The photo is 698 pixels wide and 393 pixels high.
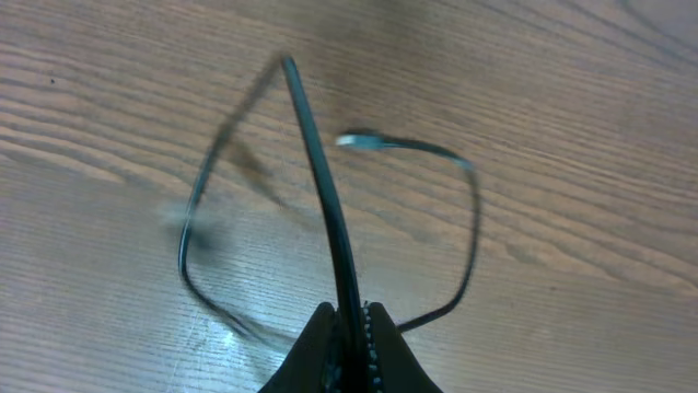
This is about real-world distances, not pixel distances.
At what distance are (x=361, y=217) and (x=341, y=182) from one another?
0.031 meters

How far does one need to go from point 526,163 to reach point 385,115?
0.124 metres

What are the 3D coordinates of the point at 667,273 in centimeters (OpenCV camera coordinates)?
(27.9, 6.7, 30.5)

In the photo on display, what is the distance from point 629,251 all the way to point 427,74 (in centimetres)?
23.1

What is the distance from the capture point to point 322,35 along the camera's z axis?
275 millimetres

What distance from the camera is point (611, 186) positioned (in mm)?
300

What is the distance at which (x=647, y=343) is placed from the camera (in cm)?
30.3

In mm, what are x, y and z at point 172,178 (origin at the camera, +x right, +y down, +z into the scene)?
(-131, -13, 264)

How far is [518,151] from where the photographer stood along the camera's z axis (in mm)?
291

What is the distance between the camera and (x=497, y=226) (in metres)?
0.289

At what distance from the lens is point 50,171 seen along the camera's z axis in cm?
25.5

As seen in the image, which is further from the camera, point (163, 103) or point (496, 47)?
point (496, 47)

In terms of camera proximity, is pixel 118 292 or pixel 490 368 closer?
pixel 118 292

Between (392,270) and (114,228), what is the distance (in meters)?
0.210

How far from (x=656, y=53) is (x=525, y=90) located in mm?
128

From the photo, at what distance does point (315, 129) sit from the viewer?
0.900ft

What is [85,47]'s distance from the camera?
10.15 inches

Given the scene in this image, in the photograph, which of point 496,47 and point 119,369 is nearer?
point 119,369

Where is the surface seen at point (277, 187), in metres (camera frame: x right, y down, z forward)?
(-0.055, -0.007, 0.271)

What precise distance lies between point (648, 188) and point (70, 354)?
480 mm

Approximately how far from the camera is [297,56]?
27.3 centimetres
